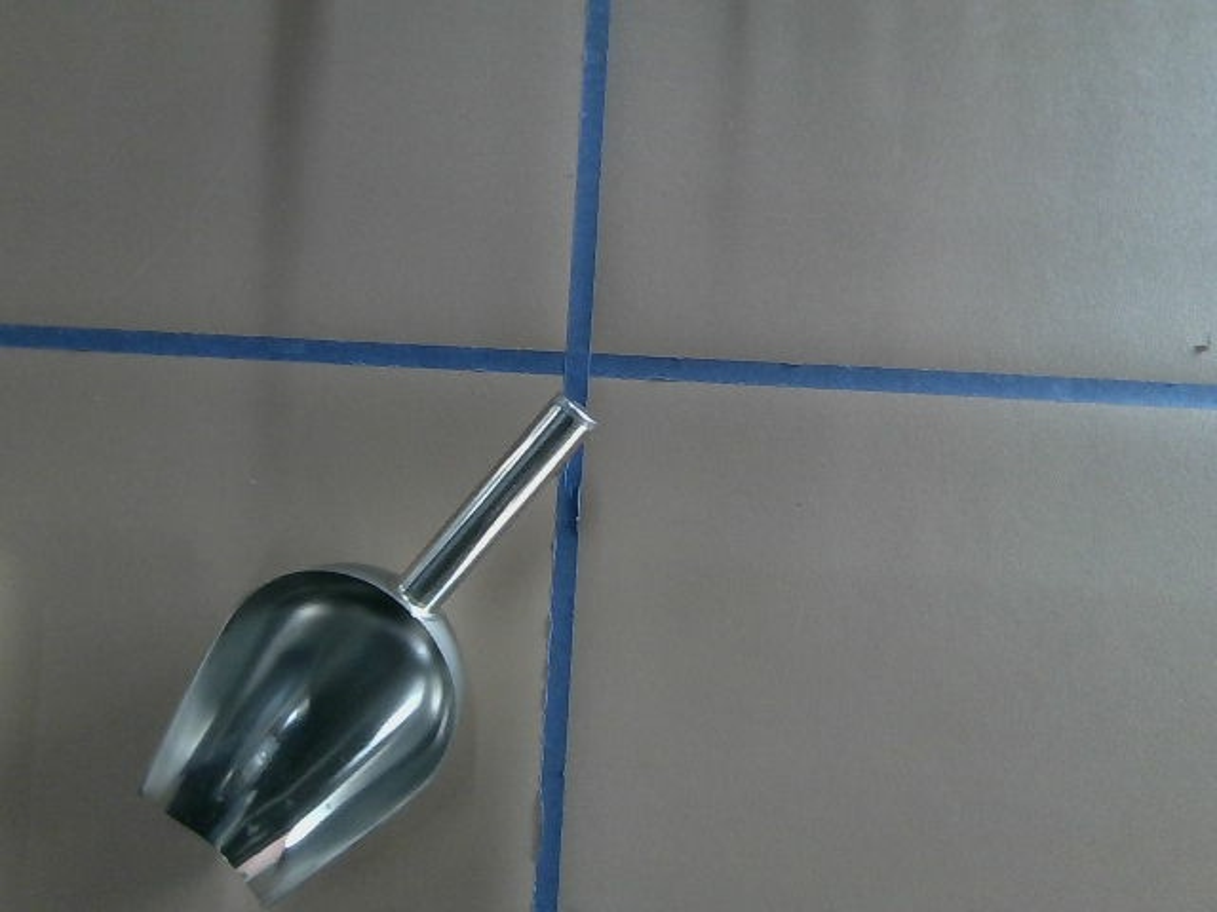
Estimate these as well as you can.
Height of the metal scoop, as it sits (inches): 2.2
